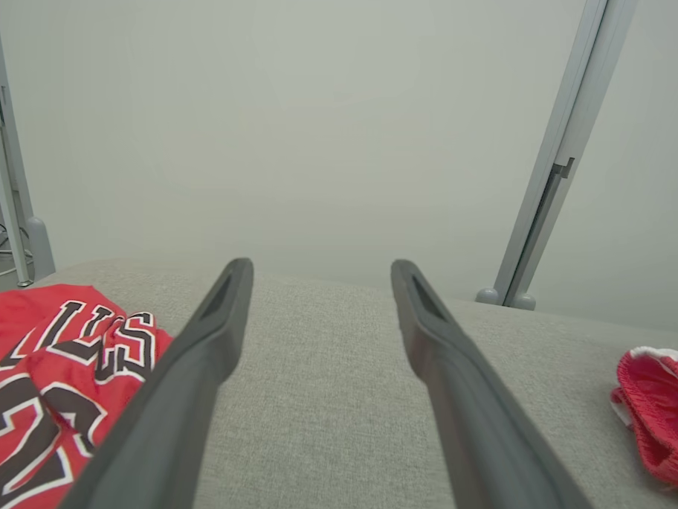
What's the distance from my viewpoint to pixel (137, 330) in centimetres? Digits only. 22.1
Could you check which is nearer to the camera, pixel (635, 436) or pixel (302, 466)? pixel (302, 466)
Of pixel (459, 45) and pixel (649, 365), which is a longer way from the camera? pixel (459, 45)
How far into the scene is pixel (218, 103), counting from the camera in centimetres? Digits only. 60.5
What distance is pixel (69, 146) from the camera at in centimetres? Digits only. 66.4
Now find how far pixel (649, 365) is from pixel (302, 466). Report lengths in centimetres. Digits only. 24.2
